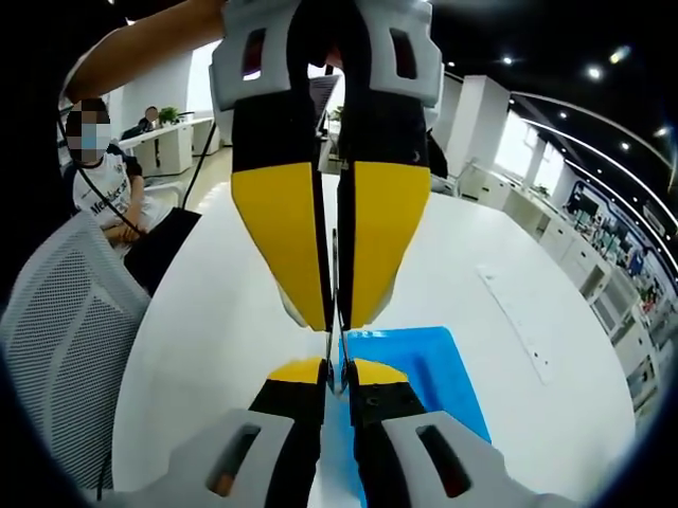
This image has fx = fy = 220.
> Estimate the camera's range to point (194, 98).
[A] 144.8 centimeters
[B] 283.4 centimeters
B
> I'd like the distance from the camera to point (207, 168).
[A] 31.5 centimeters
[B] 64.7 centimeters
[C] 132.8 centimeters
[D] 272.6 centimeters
D
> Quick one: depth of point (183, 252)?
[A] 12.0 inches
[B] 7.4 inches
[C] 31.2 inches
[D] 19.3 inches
A
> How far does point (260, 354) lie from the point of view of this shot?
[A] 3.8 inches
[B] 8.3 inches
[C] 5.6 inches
B
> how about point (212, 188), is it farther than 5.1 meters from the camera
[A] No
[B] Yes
A
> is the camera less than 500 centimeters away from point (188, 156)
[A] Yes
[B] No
A
